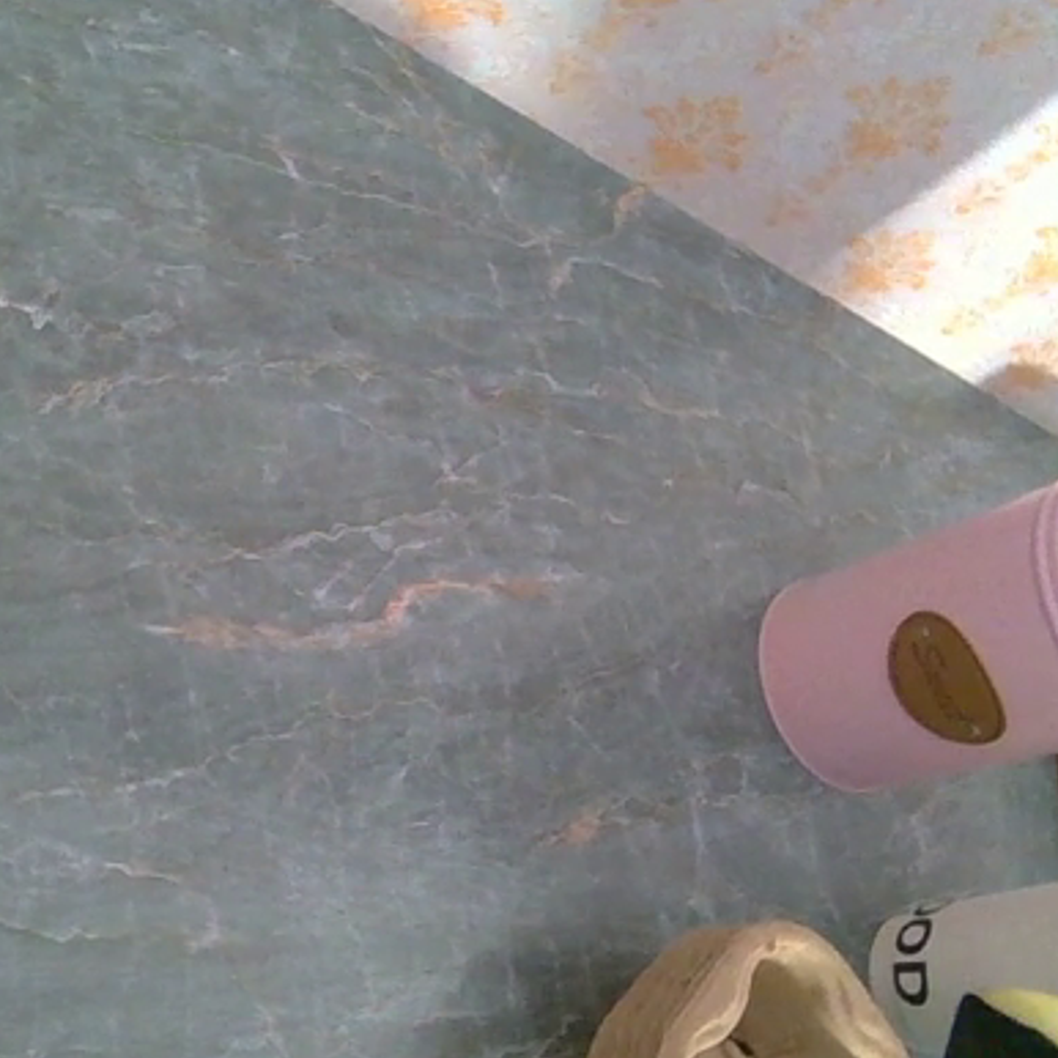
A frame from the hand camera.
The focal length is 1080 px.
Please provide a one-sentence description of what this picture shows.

The picture shows a grey-green marbled surface with a pink cylindrical object, a beige item and a white item bearing dark letters near its right and lower edges, beside a pale area with an orange pattern.

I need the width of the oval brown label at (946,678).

A gripper closing on the oval brown label at (946,678) needs an opening of about 34 mm.

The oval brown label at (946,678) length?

The length of the oval brown label at (946,678) is about 57 mm.

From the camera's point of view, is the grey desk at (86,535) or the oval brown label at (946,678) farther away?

Of the pair the oval brown label at (946,678) and the grey desk at (86,535), the one farther out is the oval brown label.

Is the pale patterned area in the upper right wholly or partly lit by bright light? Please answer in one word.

Partly

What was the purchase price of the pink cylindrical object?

The photo cannot show that.

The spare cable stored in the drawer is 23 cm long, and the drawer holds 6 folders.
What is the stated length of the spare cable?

The spare cable is stated to be 23 cm long.

